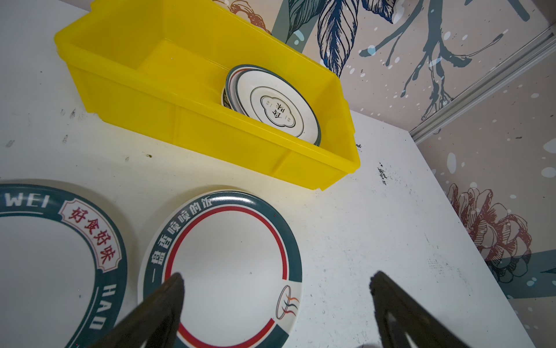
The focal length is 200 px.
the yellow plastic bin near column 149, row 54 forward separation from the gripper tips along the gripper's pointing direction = 32 cm.
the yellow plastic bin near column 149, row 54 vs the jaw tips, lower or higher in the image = Higher.
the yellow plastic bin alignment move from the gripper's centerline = Left: 21 cm, up: 10 cm.
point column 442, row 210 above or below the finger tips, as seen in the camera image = Above.
